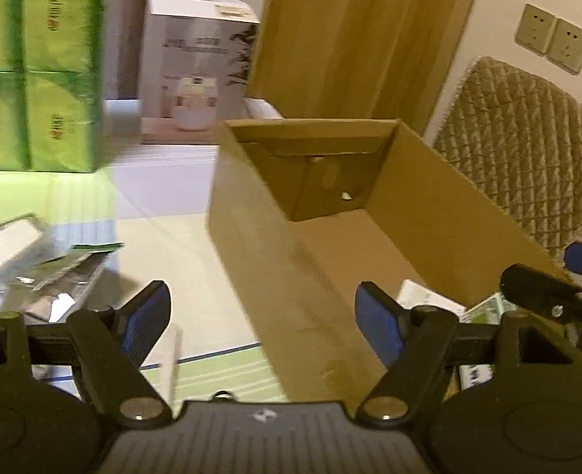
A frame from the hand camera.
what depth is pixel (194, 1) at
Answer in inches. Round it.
18 in

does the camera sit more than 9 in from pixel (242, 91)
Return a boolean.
true

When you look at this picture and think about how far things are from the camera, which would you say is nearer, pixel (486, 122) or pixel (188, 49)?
pixel (188, 49)

